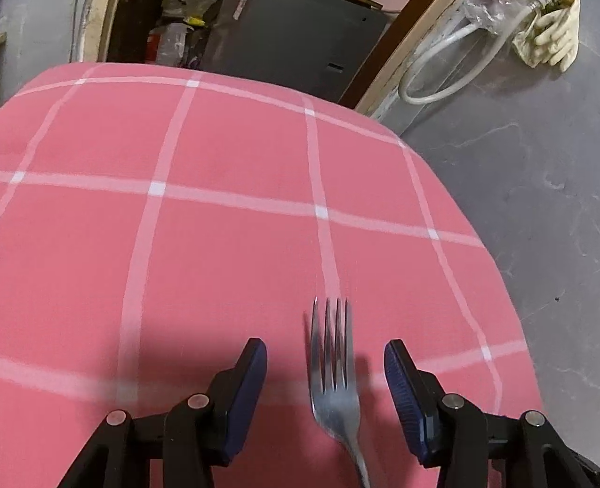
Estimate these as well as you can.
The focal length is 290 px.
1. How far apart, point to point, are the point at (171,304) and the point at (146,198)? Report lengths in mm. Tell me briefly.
62 mm
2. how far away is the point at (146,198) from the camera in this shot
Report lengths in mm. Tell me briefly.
Roughly 139 mm from the viewpoint.
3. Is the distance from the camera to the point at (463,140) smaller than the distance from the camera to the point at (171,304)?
no
